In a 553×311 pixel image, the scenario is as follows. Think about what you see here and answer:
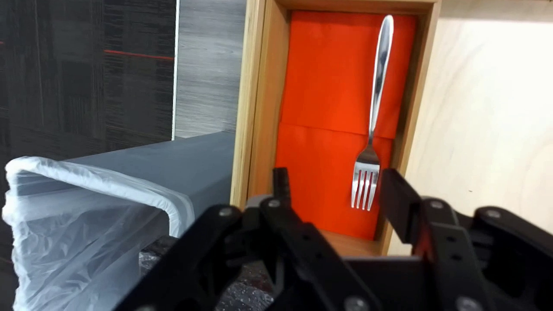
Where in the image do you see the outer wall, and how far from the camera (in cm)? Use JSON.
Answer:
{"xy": [250, 87], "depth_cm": 30.8}

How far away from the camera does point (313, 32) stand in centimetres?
34.0

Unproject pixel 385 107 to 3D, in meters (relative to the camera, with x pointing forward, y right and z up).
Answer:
(0.332, 0.112, 0.052)

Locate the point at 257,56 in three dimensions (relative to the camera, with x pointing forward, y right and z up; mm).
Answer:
(306, -20, 97)

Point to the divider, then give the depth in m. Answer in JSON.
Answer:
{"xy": [410, 112], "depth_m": 0.289}

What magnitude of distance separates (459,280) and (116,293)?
2.523 ft

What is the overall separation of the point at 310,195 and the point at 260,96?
0.135 meters

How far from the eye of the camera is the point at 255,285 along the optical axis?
268mm

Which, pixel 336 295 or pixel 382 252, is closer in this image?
pixel 336 295

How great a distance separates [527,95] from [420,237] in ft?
0.927

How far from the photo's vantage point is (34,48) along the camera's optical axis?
145.8cm

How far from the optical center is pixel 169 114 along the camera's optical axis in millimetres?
1284

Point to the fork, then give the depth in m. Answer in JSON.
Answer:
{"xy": [375, 109], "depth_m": 0.334}

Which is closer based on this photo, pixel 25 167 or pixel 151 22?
pixel 25 167

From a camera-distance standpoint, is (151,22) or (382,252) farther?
(151,22)

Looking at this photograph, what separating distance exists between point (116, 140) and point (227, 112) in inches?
22.43

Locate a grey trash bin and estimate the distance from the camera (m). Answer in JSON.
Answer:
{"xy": [194, 164], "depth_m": 0.727}

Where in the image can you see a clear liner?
(112, 183)

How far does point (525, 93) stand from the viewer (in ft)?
1.008

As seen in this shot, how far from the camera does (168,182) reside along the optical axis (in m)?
0.573

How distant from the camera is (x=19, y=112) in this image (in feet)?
5.177

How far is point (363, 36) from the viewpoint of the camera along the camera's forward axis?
1.067 feet
